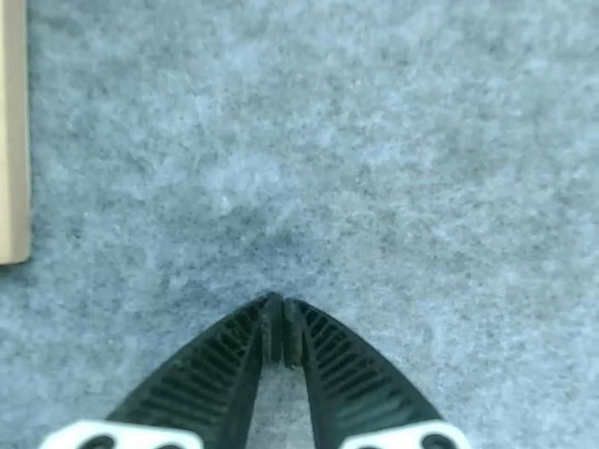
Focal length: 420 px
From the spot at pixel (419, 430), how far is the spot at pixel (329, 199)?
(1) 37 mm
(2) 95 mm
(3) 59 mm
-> (3) 59 mm
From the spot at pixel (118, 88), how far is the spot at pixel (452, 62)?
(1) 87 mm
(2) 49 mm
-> (1) 87 mm
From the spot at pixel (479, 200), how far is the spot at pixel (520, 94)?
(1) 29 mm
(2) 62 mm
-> (1) 29 mm
